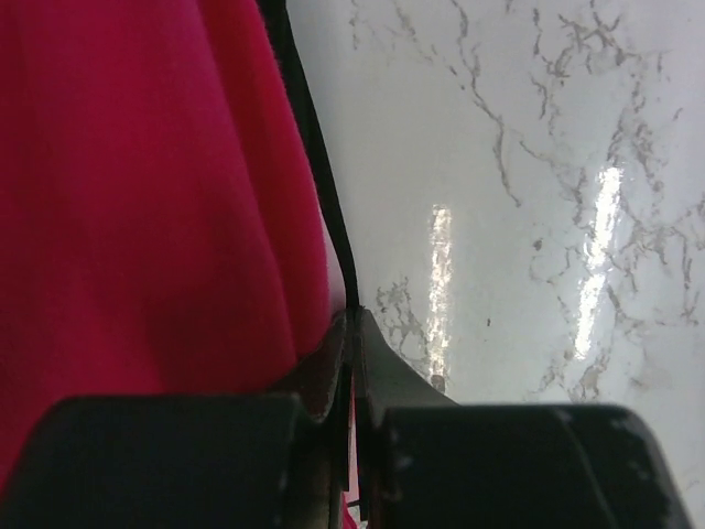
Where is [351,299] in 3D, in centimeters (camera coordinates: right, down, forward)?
(-0.2, 1.1, 15.1)

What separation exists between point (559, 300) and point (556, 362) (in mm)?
27

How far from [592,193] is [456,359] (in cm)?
7.6

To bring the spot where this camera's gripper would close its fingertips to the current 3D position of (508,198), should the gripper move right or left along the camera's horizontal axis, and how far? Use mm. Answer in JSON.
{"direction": "right", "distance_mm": 52}

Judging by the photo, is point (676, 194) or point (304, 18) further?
point (676, 194)

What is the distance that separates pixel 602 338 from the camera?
16.7cm

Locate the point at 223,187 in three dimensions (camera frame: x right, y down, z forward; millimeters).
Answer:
(-40, -23, 129)

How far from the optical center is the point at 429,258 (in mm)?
149

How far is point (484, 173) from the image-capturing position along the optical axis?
0.140 metres

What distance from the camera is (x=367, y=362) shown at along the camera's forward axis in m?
0.097

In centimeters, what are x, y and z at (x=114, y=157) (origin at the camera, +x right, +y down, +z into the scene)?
(-7.0, -3.1, 12.3)

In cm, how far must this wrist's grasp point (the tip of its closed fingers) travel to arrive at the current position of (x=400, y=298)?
1.8

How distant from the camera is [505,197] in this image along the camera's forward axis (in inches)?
5.65

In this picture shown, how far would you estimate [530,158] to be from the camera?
140mm

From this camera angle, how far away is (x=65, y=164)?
0.122 metres

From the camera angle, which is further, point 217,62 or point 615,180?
point 615,180

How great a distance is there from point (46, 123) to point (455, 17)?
0.390 feet

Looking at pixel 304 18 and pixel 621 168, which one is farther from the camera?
pixel 621 168

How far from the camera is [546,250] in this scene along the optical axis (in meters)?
0.152

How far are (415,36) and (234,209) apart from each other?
0.074m

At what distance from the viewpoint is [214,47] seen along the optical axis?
0.118 metres

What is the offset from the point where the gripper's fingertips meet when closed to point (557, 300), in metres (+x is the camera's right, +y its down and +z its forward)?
(0.075, -0.006, 0.010)

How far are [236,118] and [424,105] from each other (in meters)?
0.056

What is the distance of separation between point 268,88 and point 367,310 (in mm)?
73

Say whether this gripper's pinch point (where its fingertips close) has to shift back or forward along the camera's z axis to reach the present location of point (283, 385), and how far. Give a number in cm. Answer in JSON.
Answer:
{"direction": "back", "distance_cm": 6.4}
